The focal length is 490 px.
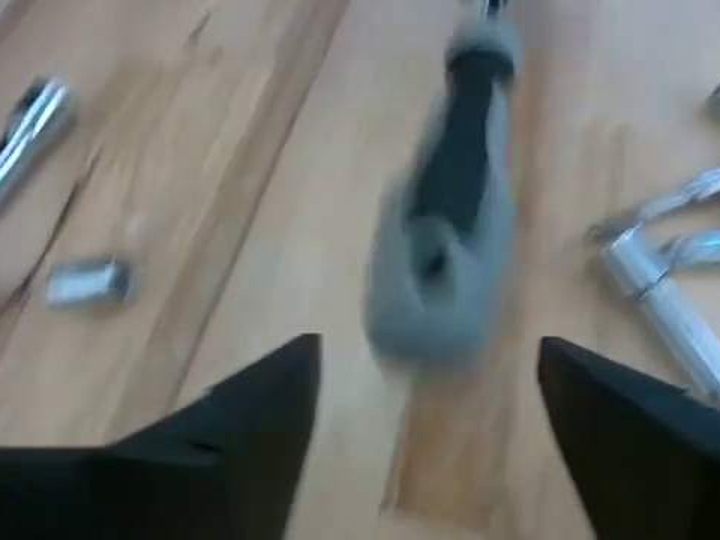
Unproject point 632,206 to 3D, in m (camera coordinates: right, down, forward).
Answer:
(0.103, -0.024, 0.178)

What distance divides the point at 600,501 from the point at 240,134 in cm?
17.5

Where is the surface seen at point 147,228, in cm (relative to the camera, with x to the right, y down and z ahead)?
(-7.8, -1.5, 18.2)

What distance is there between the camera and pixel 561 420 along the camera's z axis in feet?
0.299

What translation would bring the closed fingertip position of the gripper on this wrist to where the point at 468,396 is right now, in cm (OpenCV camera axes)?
(1.9, 2.0, 4.5)

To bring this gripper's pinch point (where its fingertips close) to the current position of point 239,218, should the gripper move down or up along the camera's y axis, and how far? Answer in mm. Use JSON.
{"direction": "up", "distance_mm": 39}

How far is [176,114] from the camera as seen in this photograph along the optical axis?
203mm

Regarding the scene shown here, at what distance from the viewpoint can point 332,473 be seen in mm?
146

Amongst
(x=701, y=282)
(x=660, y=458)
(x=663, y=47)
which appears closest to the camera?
(x=660, y=458)

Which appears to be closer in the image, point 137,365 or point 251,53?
point 137,365

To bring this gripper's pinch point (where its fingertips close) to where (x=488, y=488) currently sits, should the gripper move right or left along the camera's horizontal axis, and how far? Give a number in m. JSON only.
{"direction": "right", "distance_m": 0.023}

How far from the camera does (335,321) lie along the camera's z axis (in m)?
0.165

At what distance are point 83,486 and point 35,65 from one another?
0.241m

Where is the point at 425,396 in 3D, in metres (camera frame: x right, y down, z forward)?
(0.021, 0.041, 0.154)

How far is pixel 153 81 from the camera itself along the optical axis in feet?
0.692

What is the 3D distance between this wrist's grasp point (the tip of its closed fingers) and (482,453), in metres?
0.057

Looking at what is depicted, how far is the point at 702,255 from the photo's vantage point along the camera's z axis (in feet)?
0.524

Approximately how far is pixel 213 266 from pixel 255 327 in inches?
1.12

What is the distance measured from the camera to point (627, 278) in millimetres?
155

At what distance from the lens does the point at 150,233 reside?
0.181 meters

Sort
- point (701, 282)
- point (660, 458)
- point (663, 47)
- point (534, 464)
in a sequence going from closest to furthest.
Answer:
point (660, 458), point (534, 464), point (701, 282), point (663, 47)

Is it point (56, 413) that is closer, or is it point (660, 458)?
point (660, 458)

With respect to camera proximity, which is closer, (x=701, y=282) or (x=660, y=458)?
(x=660, y=458)

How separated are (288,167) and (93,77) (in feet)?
0.325

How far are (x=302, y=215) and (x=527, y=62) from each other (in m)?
0.120

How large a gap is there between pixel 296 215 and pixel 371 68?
3.05 inches

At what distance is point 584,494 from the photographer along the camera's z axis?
3.28 inches
